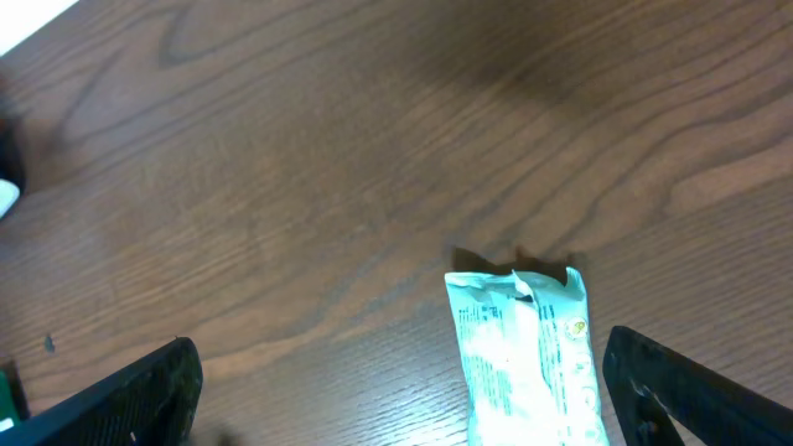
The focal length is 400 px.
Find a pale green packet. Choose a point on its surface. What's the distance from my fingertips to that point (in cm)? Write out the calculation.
Where the fingertips would meet: pixel (392, 368), depth ~ 9.5 cm
Pale green packet: pixel (522, 315), depth ~ 21.9 cm
Ahead = object depth - fingertip depth = 21.9 - 9.5 = 12.4 cm
Right of the fingertips ~ 7.1 cm
Down from the fingertips ~ 1.7 cm
Distance = sqrt(ahead**2 + right**2 + down**2) = sqrt(12.4**2 + 7.1**2 + 1.7**2) = 14.4 cm
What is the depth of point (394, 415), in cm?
26.2
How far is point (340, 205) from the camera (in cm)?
27.7
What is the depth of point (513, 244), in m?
0.25
